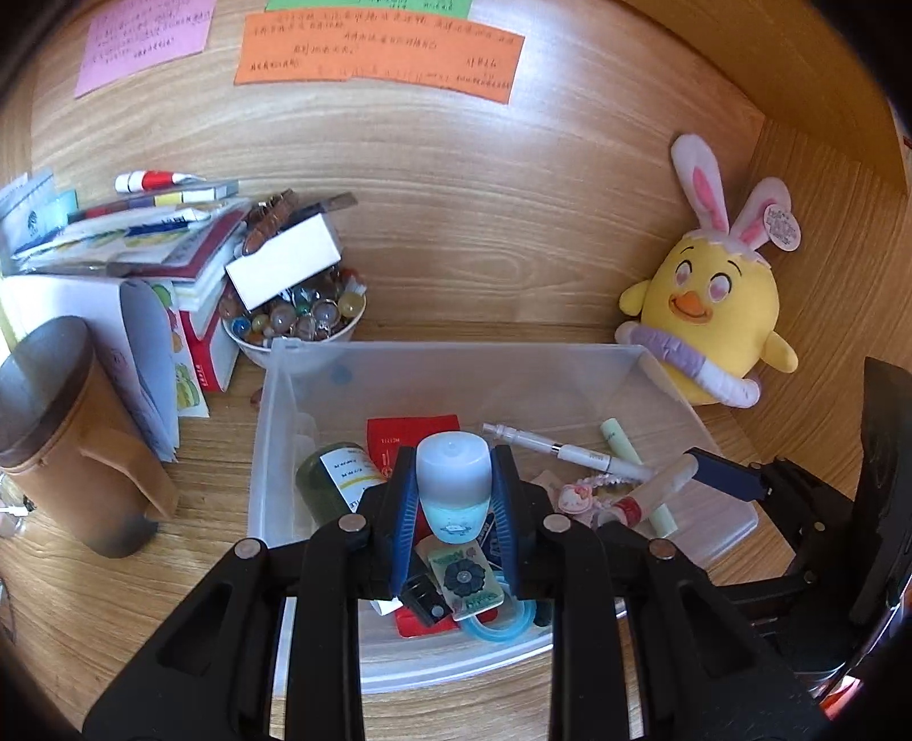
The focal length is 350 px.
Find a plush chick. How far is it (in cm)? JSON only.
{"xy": [707, 309], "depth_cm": 25.4}
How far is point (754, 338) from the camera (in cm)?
23.3
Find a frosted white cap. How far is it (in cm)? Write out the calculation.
Pixel: (454, 461)
Edge pixels: (454, 431), (454, 507)
Apparent span = 507 - 431 = 76 px
Real span ≈ 2.6 cm
Depth = focal length * real span / apparent span = 350 * 2.6 / 76 = 12.0 cm
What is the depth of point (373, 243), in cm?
27.4
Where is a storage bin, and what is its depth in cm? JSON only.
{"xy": [321, 392], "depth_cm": 19.4}
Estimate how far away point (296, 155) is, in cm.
20.8
